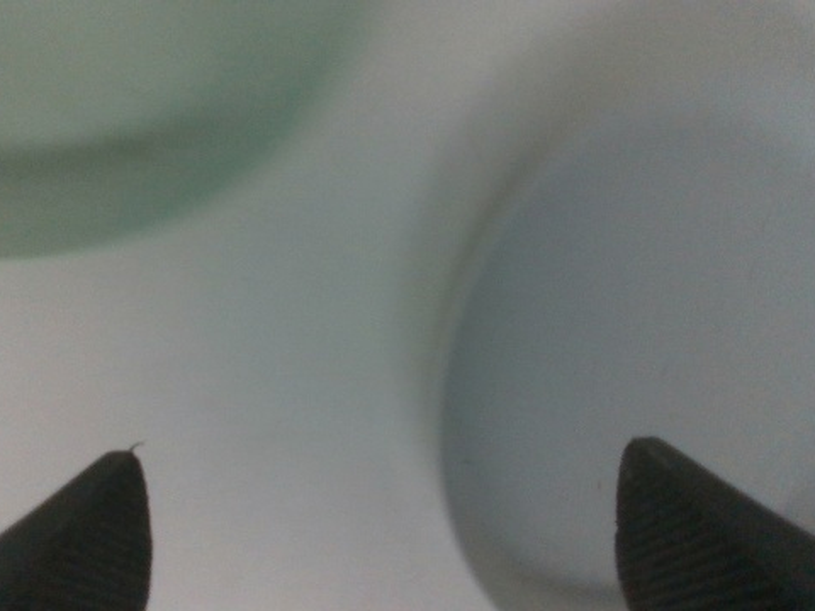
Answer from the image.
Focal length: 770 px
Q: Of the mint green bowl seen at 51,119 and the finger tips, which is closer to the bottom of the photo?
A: the finger tips
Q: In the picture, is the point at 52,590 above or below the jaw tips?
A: below
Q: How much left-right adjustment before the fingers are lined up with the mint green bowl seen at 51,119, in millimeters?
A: 76 left
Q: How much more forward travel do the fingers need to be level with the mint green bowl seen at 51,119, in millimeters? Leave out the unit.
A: 86
